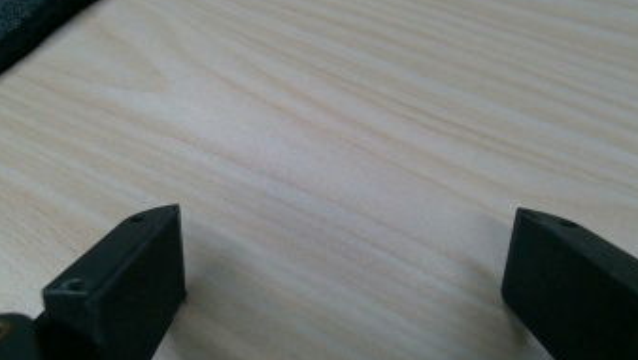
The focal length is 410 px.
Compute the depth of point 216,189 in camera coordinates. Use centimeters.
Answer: Point 216,189 sits about 11.6 cm away.
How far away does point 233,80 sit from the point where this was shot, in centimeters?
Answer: Maybe 13.8 cm.
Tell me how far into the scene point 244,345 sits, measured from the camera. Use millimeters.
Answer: The depth is 94 mm.
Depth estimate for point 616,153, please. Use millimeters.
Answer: It's about 127 mm away.
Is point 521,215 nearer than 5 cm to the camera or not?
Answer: no
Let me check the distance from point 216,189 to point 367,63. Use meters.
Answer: The distance is about 0.069 m.
